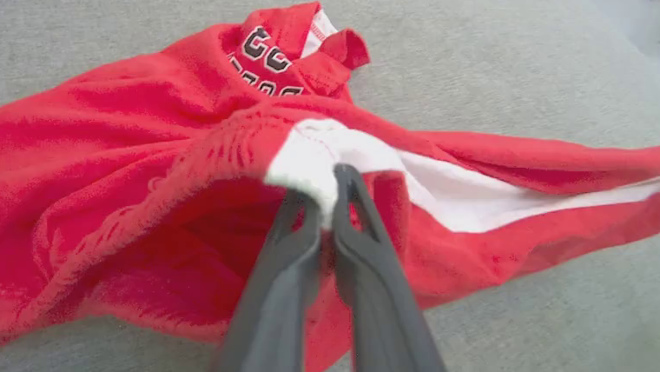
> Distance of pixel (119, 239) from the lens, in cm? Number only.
13.0
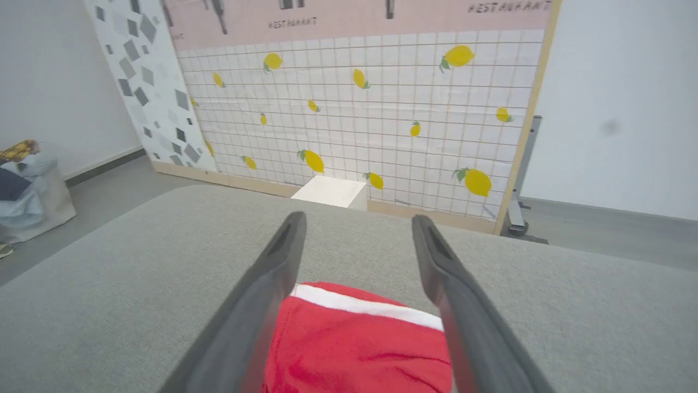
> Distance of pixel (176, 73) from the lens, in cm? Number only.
110.9
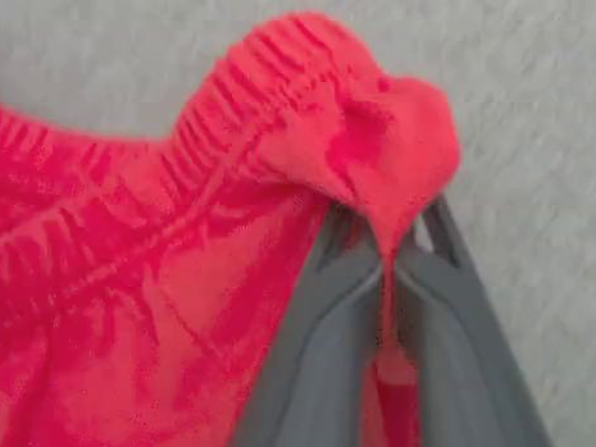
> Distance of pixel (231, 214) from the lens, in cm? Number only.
13.1
